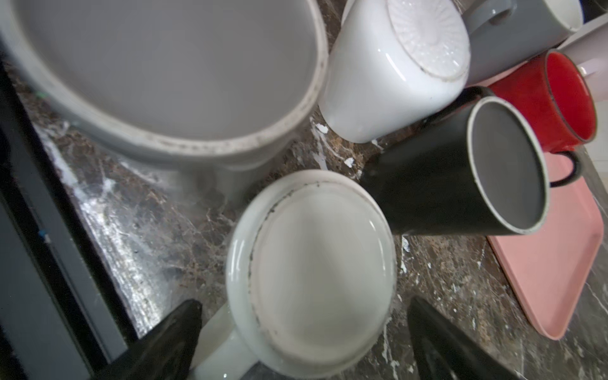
### To bring the upright black mug seen at (460, 164) into the middle of the view after focusing on the white mug seen at (312, 273), should I tell the operator to pan right or left?
right

### Seen from the camera, is the motion right or left when the hand shifts sideways from where the upright black mug seen at (460, 164) is to where the white mug seen at (312, 273) is?
left

